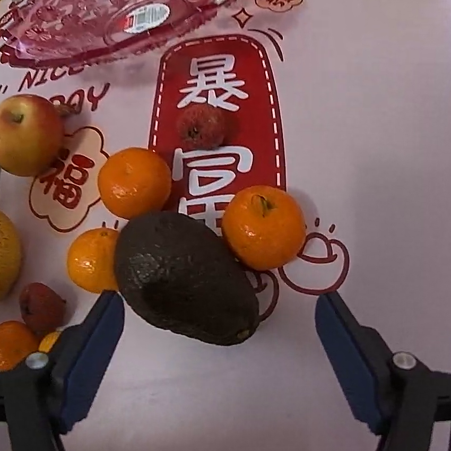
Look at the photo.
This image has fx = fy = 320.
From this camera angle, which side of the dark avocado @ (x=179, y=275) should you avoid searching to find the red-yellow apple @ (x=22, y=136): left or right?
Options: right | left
right
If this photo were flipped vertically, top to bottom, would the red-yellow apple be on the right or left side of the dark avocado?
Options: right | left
left
